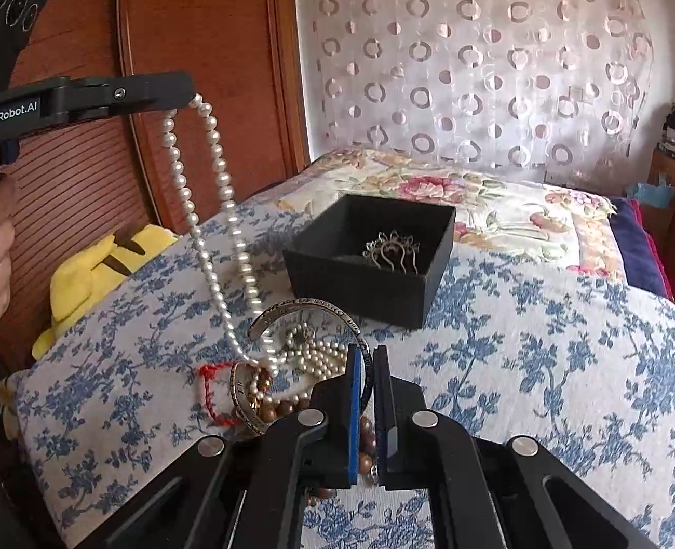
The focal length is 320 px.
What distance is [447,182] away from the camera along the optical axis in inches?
47.48

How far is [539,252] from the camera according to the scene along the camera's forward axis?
771mm

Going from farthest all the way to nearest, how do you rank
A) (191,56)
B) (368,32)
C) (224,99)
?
1. (368,32)
2. (224,99)
3. (191,56)

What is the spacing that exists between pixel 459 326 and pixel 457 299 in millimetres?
35

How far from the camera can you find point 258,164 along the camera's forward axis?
127.3cm

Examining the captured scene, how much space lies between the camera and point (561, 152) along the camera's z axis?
5.005 ft

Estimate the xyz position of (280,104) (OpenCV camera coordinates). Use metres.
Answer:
(-0.268, -0.750, 1.261)

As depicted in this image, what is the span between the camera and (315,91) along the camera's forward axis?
2.099 meters

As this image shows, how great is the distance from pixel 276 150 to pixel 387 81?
3.468 feet

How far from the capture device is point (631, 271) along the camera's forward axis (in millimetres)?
646

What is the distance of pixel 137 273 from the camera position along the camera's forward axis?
0.390 metres

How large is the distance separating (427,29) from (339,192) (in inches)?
53.58

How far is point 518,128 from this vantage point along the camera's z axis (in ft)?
5.258

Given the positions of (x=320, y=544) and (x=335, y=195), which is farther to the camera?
(x=335, y=195)

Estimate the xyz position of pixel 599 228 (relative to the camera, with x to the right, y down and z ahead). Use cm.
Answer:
(91.9, -16.6, 84.4)

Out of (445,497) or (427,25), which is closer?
(445,497)

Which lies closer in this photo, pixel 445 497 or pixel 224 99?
pixel 445 497

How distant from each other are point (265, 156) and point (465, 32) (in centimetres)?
142.4

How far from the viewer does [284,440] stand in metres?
0.069

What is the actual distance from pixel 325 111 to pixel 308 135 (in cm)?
25.6

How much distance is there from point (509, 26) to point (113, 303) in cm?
215.5

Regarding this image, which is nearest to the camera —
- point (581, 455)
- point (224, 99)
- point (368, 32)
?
point (581, 455)

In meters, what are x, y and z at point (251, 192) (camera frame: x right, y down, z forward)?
(-0.364, -0.341, 1.281)
